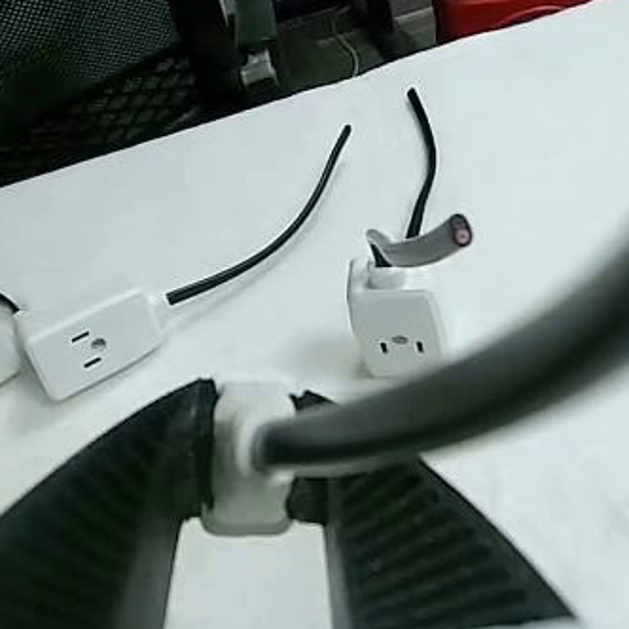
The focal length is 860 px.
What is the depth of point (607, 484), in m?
0.247
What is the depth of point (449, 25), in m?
1.117
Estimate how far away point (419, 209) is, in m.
0.356
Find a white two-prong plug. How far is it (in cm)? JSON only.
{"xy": [393, 302], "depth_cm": 26.6}
